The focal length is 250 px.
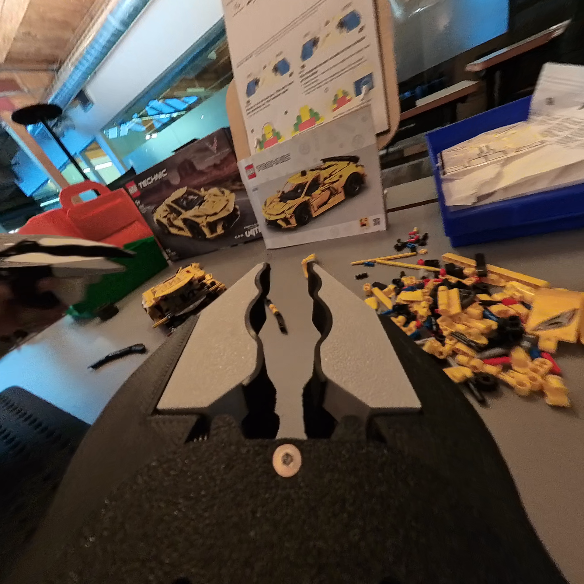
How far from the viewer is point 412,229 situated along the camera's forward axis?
0.396 meters

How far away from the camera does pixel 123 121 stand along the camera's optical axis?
4.790 metres

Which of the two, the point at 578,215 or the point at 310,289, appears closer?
the point at 310,289

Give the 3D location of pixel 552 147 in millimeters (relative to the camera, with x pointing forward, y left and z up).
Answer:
(295, -314, 175)

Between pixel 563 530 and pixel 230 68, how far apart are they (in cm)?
513.3

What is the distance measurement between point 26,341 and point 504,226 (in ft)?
3.608

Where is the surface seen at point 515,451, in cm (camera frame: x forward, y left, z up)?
(13.8, -12.6, -9.0)

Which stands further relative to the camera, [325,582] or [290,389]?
[290,389]

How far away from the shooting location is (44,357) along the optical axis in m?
0.536

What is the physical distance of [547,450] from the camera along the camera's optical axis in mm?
134

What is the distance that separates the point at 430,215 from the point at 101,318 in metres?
0.739

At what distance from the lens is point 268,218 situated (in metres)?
0.531

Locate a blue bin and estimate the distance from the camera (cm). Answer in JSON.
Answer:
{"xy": [505, 214], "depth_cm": 25.9}

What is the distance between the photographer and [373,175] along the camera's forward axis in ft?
1.364

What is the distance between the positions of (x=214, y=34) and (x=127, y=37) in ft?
4.540

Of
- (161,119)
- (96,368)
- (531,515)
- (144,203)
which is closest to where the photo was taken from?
(531,515)

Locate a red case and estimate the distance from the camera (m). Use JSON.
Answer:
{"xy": [104, 211], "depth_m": 0.852}

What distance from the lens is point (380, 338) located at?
84 millimetres

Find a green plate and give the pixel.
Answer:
(126, 271)

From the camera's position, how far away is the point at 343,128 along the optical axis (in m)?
0.403
